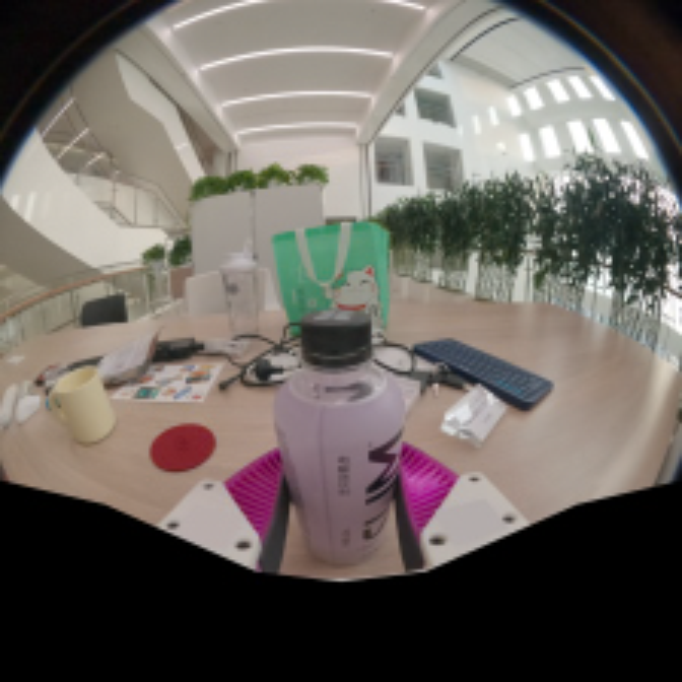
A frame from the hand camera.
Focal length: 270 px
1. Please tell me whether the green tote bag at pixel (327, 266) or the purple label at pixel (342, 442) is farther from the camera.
The green tote bag is the more distant one.
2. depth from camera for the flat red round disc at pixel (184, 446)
10.0 in from the camera.
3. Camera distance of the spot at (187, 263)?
Around 111.8 in.
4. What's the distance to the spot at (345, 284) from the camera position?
Estimated at 23.1 in.
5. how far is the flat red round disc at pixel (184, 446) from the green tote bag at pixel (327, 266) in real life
Approximately 18.1 in.
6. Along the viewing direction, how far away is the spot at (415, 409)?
Close to 13.3 in.
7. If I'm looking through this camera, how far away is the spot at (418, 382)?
It's roughly 14.7 in from the lens.
